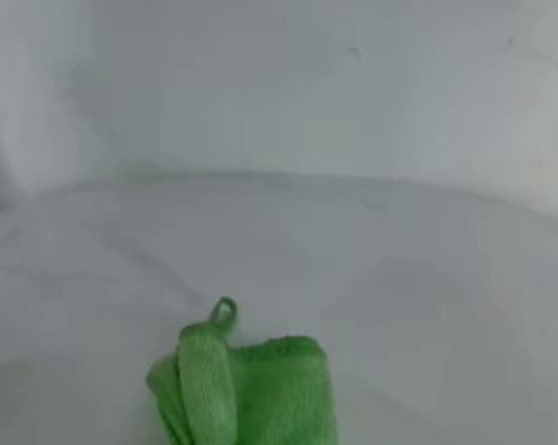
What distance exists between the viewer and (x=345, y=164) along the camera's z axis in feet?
1.138

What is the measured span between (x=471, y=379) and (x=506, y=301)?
0.086 m

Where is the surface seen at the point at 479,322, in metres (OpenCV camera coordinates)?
(0.128, 0.055, 0.182)

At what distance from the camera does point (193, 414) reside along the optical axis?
0.286ft

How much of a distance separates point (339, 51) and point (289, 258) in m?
0.204

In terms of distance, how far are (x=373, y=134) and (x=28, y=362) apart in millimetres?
349

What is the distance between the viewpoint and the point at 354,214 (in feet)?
0.921

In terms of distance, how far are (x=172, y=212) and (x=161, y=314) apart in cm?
12.2

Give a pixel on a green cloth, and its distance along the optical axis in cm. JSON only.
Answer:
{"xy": [233, 423], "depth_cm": 9.1}

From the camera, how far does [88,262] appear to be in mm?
201

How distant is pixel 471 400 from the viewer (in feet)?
0.441

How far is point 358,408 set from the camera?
0.126 metres

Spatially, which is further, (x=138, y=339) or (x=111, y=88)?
(x=111, y=88)

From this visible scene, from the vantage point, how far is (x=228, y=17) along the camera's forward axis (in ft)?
0.908

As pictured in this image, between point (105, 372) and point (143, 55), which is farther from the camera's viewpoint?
point (143, 55)

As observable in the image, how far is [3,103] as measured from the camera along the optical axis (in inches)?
11.14

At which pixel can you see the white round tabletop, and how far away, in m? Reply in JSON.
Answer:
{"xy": [469, 347], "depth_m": 0.164}

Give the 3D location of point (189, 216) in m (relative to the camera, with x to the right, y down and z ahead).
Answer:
(-0.074, -0.007, 0.261)
